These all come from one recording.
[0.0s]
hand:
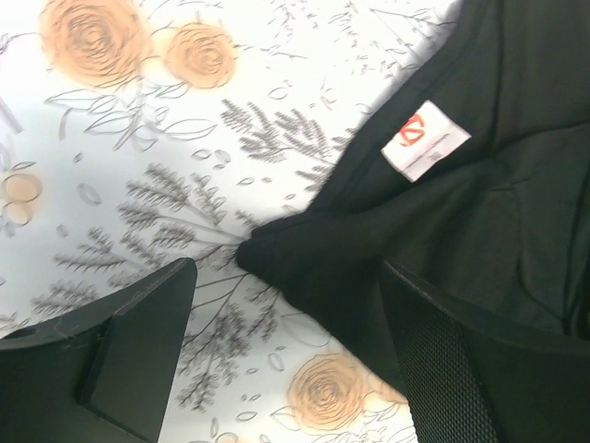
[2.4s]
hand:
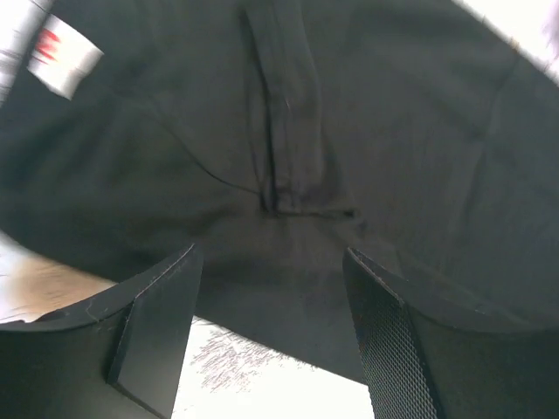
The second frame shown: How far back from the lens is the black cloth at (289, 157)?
around 0.222 metres
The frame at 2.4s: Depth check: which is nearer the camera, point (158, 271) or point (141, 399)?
point (141, 399)
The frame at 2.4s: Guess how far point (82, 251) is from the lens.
around 0.177 metres
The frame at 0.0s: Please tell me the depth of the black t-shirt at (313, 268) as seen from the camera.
around 0.161 metres
